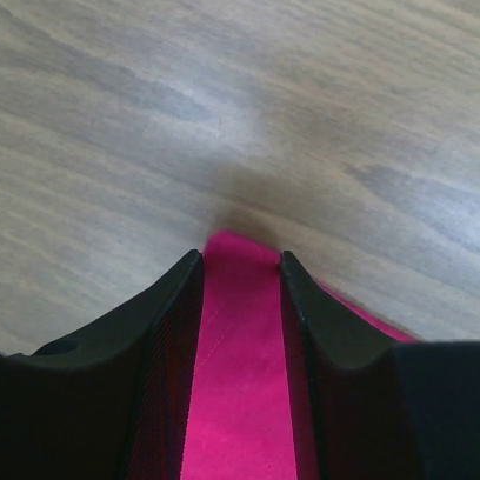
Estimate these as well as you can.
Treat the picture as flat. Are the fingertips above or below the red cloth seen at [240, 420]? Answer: In the picture, the fingertips are above the red cloth seen at [240, 420].
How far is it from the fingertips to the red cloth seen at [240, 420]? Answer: Estimated at 6.5cm.
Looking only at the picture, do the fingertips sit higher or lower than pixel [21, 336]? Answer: In the picture, the fingertips appear higher than pixel [21, 336].
